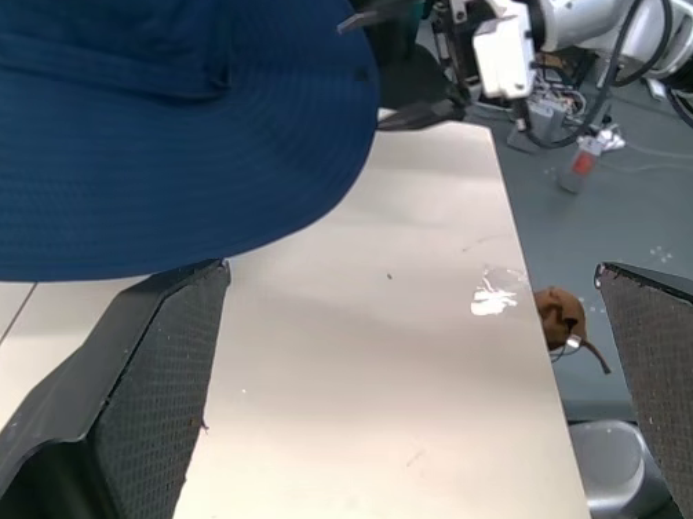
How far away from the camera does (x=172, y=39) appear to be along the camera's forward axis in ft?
0.963

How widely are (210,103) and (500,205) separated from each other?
33.3 centimetres

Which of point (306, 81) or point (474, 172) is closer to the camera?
point (306, 81)

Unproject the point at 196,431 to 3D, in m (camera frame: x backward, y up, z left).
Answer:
(-0.089, -0.028, 0.024)

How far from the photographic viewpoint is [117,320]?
75 millimetres

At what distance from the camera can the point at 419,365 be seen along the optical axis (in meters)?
0.401

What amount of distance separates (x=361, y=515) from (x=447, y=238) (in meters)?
0.264

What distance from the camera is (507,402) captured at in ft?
1.283

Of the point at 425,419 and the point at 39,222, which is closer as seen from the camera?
the point at 39,222

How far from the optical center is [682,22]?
373mm

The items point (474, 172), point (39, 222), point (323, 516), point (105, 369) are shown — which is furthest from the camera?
point (474, 172)

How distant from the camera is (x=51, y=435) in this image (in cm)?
5.9

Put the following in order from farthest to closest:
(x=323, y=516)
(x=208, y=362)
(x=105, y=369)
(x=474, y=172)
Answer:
(x=474, y=172) > (x=323, y=516) > (x=208, y=362) > (x=105, y=369)

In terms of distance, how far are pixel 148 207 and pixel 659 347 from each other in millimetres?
227

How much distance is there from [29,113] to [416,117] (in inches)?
9.95

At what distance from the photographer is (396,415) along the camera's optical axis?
0.370 meters

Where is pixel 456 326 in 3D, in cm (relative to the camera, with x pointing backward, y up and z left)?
(-43.3, -5.4, -8.8)

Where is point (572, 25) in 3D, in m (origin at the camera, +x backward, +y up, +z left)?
(-0.364, 0.163, -0.157)

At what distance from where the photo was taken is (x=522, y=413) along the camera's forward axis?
387 mm

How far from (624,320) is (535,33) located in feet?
1.073

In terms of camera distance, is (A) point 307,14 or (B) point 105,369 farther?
(A) point 307,14

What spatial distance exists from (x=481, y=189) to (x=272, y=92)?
289 mm

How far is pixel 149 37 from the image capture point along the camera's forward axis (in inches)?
11.39
